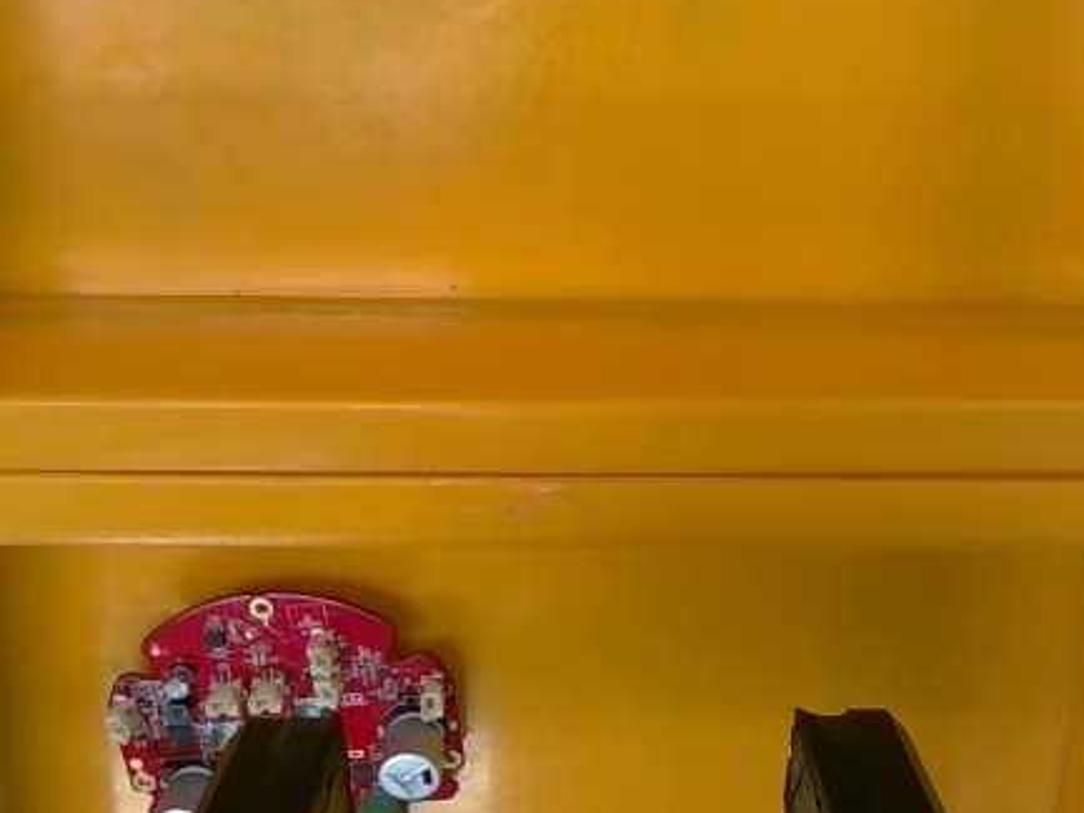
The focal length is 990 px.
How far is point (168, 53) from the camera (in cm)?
23.4
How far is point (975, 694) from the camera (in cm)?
27.8
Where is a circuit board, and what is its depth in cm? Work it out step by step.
Position in the image: (201, 674)
Edge pixels: (111, 701), (454, 701)
Size in the image = 454 − 111 = 343 px
True size ≈ 8.9 cm
Distance from the camera = focal length × true size ÷ size in the image = 990 × 8.9 ÷ 343 = 25.7 cm
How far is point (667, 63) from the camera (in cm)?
23.9
